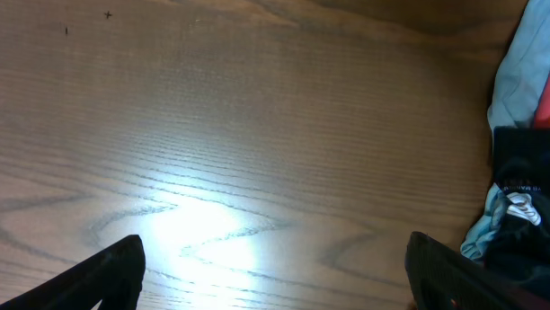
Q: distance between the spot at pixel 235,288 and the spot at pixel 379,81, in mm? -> 245 millimetres
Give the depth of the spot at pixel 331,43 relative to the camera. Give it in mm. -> 253 millimetres
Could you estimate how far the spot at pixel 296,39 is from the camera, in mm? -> 251 millimetres
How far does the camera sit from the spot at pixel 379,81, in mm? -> 262 millimetres
